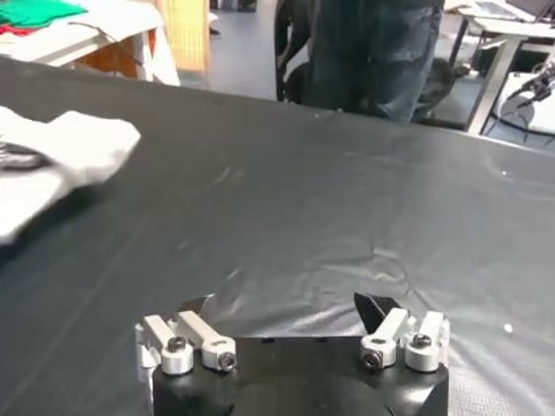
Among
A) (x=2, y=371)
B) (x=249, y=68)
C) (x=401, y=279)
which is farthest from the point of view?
(x=249, y=68)

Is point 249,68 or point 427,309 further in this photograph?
point 249,68

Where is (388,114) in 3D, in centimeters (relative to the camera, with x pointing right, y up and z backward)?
(35.1, 29.6, -119.7)

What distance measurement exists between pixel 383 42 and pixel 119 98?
0.78 metres

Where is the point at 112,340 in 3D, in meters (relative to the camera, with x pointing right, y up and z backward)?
(-0.131, -0.105, -0.290)

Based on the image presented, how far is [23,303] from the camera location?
30.9 centimetres

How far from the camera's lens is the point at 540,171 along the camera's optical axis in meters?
0.53

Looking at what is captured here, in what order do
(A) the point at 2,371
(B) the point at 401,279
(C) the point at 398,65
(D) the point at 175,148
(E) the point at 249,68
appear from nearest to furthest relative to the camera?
1. (A) the point at 2,371
2. (B) the point at 401,279
3. (D) the point at 175,148
4. (C) the point at 398,65
5. (E) the point at 249,68

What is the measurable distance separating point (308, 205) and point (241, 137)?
0.568 feet

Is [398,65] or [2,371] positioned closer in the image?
[2,371]

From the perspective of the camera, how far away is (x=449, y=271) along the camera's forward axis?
374 millimetres

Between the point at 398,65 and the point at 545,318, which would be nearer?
the point at 545,318

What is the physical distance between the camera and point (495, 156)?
557 millimetres

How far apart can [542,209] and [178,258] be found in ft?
1.45

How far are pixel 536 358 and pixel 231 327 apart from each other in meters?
0.25

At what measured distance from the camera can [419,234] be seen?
41.4 centimetres

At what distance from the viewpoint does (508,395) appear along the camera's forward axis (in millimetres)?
281

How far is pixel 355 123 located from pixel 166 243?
1.218ft

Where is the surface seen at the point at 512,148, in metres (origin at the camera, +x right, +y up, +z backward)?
(0.361, 0.091, -0.578)

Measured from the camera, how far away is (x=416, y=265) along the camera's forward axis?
0.38 meters

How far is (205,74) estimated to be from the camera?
271.4 centimetres

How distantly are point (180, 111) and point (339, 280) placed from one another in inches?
15.59

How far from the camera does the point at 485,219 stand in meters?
0.44
